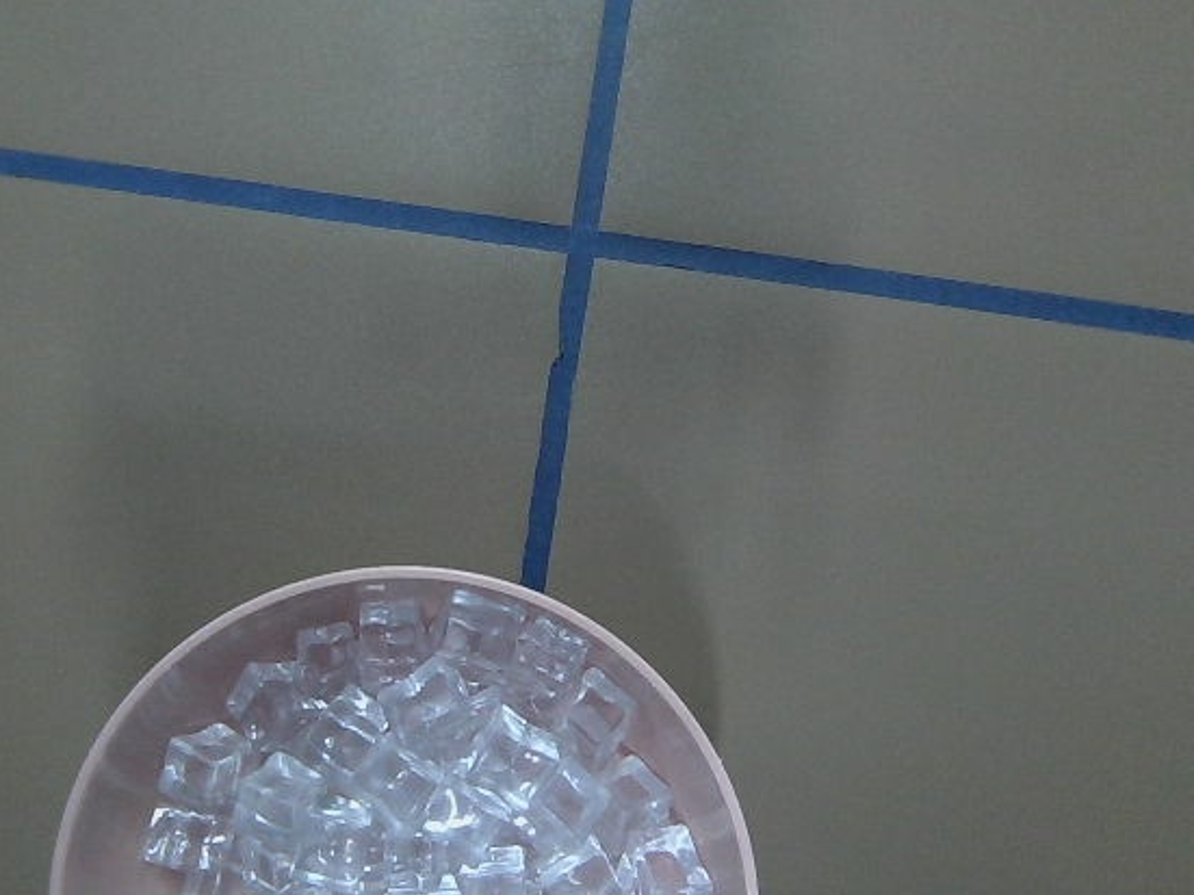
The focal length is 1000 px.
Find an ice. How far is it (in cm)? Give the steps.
Pixel: (204, 761)
Opposite edges: (190, 805), (216, 725)
Apparent span = √((216 - 190)² + (805 - 725)²) = 84 px
Actual span ≈ 2.7 cm
Distance = focal length × actual span / apparent span = 1000 × 2.7 / 84 = 32.1 cm
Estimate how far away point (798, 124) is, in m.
0.376
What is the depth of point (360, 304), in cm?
37.9
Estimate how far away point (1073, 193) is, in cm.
37.5
